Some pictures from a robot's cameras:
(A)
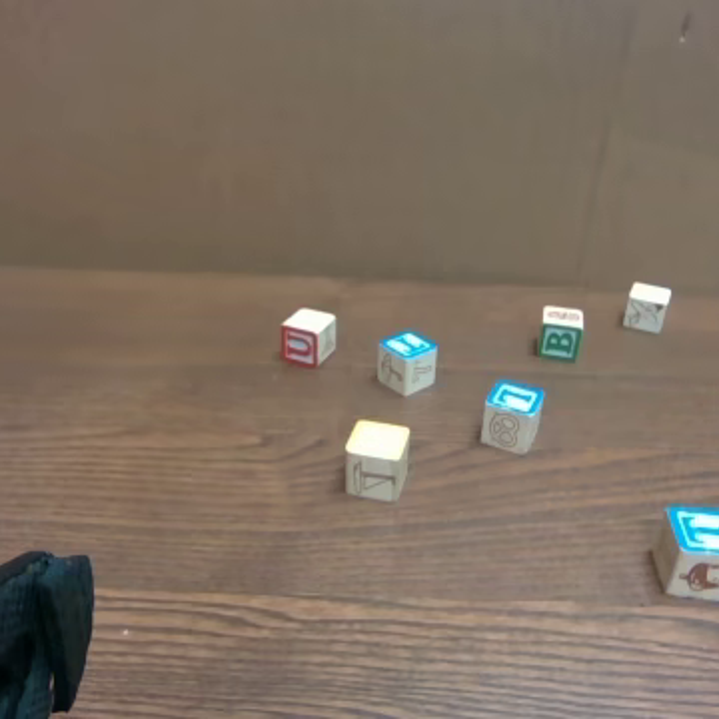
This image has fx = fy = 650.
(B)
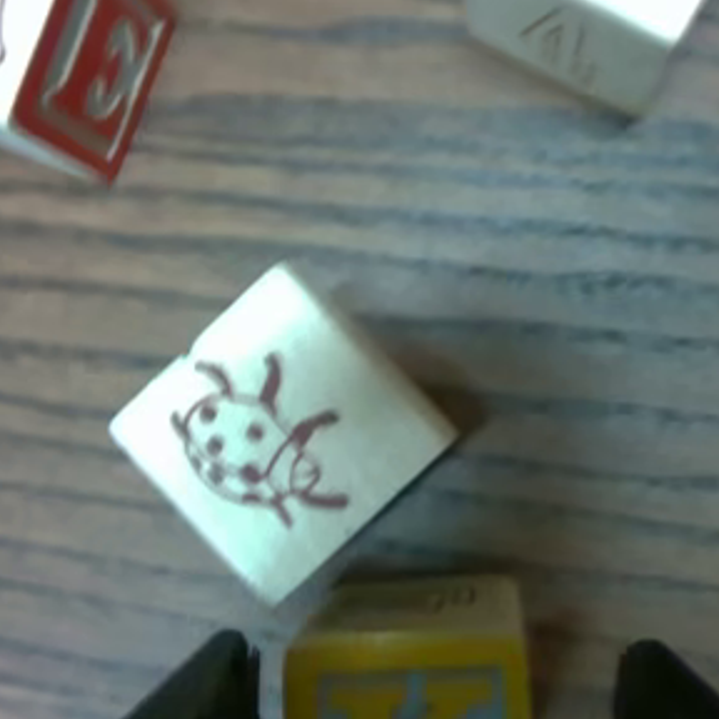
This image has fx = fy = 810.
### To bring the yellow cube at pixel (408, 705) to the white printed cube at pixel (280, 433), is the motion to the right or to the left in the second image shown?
Left.

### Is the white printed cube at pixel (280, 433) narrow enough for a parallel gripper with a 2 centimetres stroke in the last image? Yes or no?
No.

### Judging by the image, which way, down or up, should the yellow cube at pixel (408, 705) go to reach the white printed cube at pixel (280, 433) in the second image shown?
Up.

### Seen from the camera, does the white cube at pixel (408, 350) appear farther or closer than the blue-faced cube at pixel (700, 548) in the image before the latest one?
Farther.

